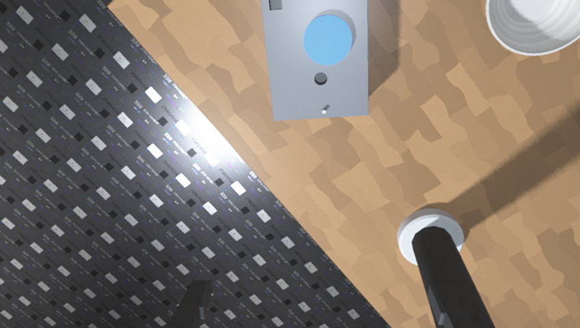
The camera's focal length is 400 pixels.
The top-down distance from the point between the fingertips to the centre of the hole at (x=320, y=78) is 9 mm.
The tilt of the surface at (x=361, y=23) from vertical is 90 degrees.
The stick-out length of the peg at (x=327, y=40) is 7 mm.
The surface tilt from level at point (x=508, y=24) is 38 degrees.
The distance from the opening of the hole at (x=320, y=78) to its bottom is 15 mm.
